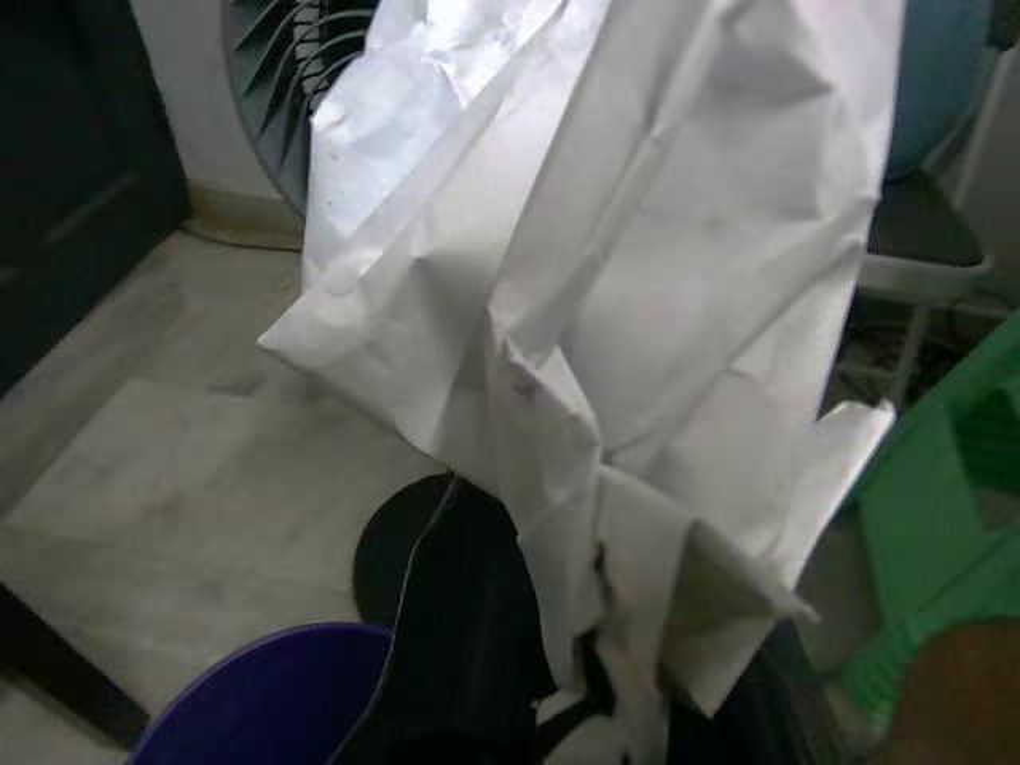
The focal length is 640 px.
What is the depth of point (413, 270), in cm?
6.3
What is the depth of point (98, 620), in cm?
80.6
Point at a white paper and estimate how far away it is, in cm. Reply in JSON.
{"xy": [660, 227], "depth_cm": 5.8}
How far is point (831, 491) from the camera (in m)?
0.066
